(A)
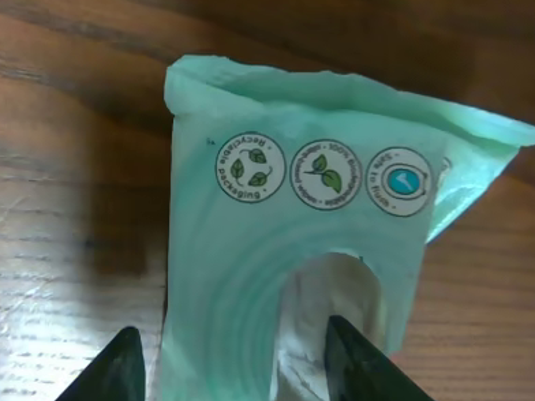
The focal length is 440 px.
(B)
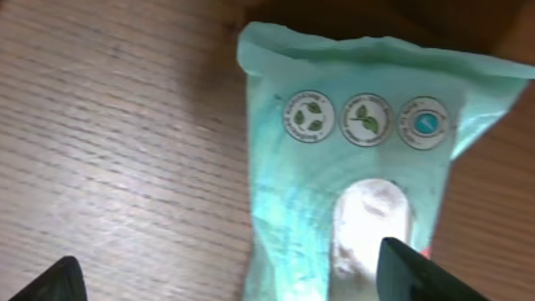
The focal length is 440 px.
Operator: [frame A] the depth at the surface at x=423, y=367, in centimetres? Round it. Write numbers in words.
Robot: fourteen centimetres
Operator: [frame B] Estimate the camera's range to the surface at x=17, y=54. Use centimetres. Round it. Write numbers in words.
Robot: thirteen centimetres
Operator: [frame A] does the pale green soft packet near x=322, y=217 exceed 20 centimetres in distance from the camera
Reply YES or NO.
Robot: NO
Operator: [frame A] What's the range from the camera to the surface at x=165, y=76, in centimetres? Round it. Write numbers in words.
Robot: eleven centimetres
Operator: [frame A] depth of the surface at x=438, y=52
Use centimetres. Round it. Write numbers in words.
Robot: thirteen centimetres
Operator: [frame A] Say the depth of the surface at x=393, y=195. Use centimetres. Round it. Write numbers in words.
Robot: ten centimetres
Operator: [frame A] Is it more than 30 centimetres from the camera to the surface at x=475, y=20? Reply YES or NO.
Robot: NO
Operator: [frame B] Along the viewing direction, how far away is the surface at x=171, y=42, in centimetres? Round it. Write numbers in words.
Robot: fourteen centimetres
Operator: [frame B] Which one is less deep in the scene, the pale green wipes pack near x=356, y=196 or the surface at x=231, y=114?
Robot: the pale green wipes pack near x=356, y=196
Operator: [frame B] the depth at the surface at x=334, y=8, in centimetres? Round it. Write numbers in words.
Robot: fourteen centimetres
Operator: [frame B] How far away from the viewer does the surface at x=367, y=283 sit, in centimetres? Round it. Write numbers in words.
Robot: thirteen centimetres
